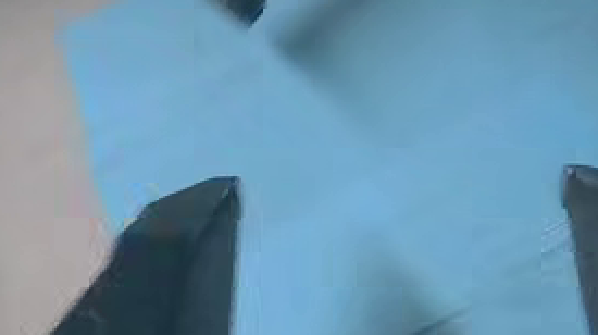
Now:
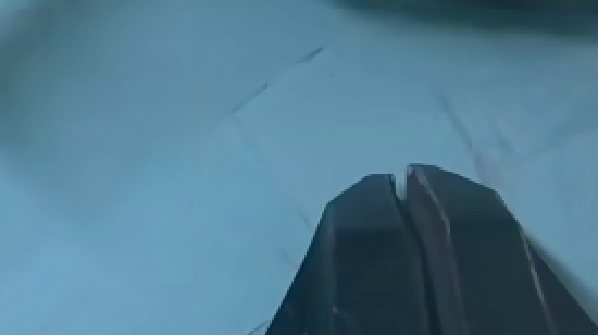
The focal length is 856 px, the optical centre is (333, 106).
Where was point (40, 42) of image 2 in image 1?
[362, 6]
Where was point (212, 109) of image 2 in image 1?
[511, 67]
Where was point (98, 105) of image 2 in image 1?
[413, 60]
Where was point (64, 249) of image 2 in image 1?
[387, 175]
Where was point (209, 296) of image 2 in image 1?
[510, 221]
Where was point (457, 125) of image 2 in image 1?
out of view
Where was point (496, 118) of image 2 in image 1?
out of view
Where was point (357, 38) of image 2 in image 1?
out of view
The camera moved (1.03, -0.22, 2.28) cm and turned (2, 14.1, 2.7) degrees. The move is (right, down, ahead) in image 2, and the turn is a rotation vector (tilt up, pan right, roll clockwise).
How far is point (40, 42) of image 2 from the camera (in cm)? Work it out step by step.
Same point in image 1: (362, 6)
Lens distortion: small
Without the rotation = (362, 6) rotated by (-2, -14.1, -2.7) degrees = (145, 38)
Shift in x = 145 - 40 = 105 px
Pixels from centre = 145 - 333 = -188 px
Depth = (focal length * move right - pixels from centre * move ahead) / shift = (856 * 1.03 - (-188) * 2.28) / 105 = (881.68 - (-428.64)) / 105 = 1310.32 / 105 = 12.5 cm
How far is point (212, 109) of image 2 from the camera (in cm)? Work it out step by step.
Same point in image 1: (511, 67)
Lens distortion: small
Without the rotation = (511, 67) rotated by (-2, -14.1, -2.7) degrees = (297, 94)
Shift in x = 297 - 212 = 85 px
Pixels from centre = 297 - 333 = -36 px
Depth = (focal length * move right - pixels from centre * move ahead) / shift = (856 * 1.03 - (-36) * 2.28) / 85 = (881.68 - (-82.08)) / 85 = 963.76 / 85 = 11.3 cm
